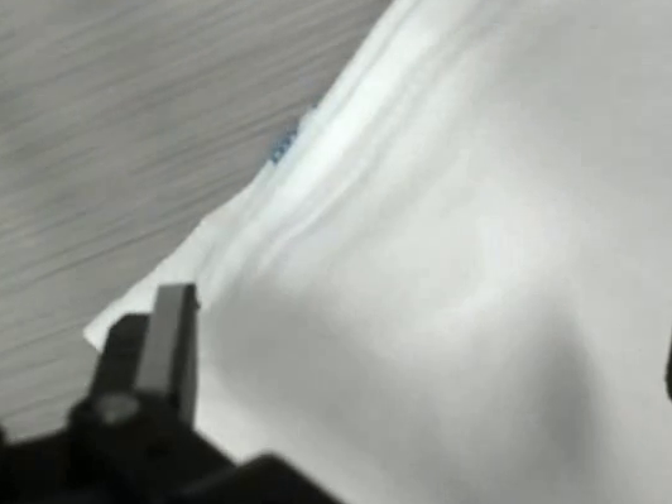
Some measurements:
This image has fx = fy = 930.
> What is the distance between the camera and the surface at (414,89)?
19.3cm.
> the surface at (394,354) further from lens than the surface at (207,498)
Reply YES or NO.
YES.
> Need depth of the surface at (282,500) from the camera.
9.3cm.
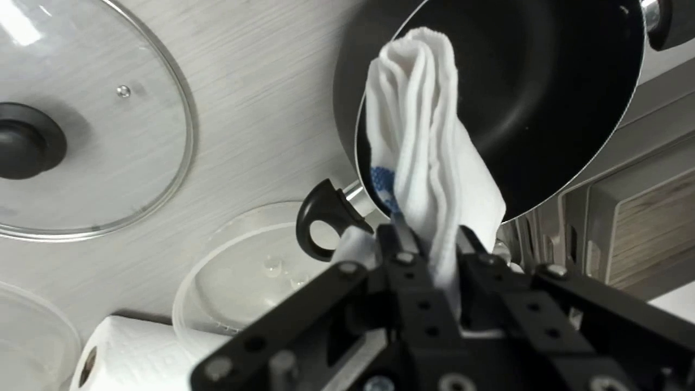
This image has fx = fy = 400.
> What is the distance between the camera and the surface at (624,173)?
43.1cm.
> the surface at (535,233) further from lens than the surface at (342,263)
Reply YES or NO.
YES.
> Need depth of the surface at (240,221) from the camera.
42.9cm.
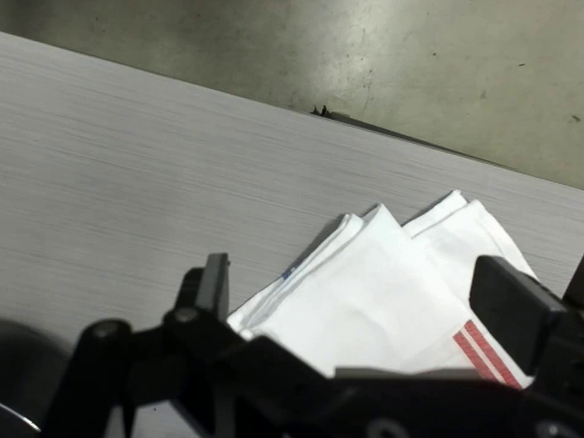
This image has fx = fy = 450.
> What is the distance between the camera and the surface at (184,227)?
38.5cm.
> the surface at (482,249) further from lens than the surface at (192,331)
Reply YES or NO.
YES.
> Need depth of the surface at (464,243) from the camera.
41.0cm.
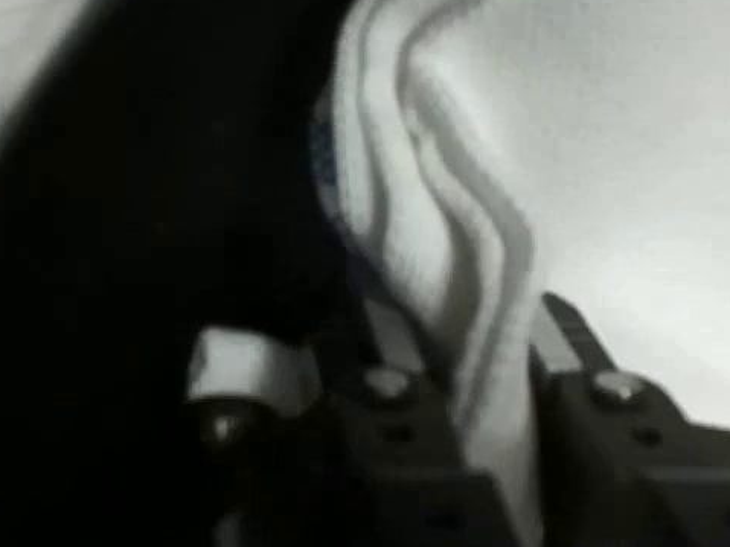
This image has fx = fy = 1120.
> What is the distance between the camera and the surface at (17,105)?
16.8cm.
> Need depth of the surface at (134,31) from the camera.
17.1cm.
